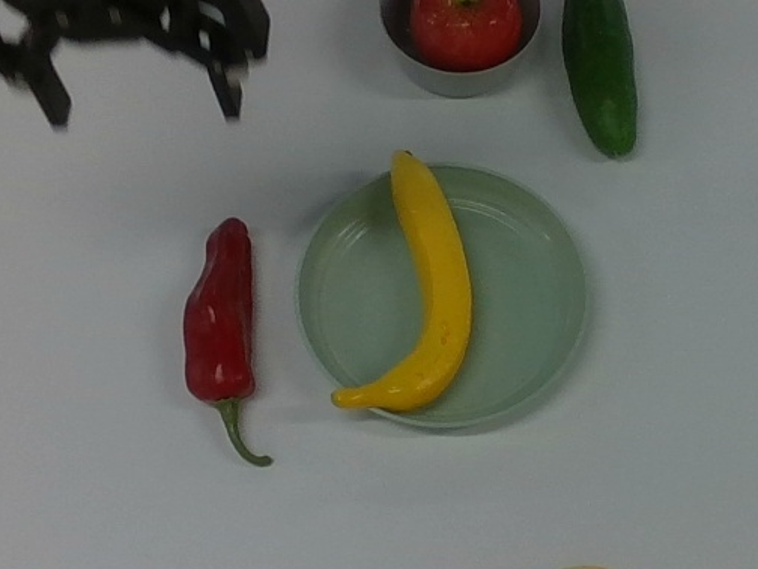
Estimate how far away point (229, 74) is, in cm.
68.1
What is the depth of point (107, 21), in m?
0.63
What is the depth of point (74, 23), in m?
0.64
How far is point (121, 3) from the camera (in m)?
0.63
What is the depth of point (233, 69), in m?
0.68
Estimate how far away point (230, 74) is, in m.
0.68
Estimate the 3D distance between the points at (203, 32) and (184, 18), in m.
0.02
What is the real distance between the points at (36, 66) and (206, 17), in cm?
8.8
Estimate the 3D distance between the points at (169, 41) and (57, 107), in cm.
9.7
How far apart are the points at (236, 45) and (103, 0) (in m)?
0.07
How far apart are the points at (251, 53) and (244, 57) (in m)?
0.005
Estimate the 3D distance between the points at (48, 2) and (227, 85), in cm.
11.2
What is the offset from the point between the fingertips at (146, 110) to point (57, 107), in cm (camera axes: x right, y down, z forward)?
-4.5, 0.0, -0.8
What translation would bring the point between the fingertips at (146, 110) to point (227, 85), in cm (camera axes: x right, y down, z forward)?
4.8, -0.9, -2.8
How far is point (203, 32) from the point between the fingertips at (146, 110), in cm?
6.4
